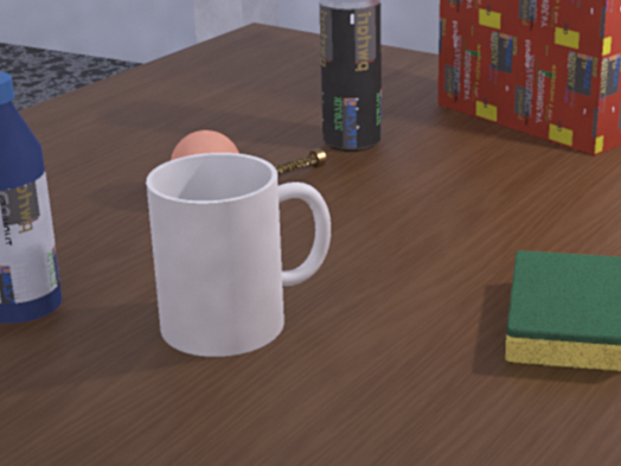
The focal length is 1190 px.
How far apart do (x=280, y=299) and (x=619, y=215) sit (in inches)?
12.07

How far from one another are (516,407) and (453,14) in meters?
0.522

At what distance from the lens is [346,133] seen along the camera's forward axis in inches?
41.12

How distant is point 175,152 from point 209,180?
0.568 ft

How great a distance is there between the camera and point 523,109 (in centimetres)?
107.7

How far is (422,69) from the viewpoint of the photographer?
1.266m

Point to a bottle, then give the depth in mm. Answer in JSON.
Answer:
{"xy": [5, 205], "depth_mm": 758}

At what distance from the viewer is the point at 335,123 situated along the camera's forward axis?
1045mm

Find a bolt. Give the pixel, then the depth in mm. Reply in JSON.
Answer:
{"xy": [313, 160], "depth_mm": 1017}

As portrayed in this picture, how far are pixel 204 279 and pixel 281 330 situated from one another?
0.249 feet

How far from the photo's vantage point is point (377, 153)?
1050 millimetres

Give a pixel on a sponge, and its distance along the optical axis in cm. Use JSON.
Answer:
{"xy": [568, 311], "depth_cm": 73.5}

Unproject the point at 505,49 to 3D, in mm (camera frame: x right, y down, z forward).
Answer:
(176, -166, 1071)

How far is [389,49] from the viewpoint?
133.6cm

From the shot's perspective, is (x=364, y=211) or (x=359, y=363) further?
(x=364, y=211)

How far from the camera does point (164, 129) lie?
1120 millimetres

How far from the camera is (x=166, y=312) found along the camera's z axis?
2.467 feet

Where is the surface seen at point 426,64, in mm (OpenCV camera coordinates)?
(125, -181, 1281)

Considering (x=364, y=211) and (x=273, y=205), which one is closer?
(x=273, y=205)

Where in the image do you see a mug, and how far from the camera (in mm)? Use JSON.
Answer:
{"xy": [224, 250], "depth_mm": 716}
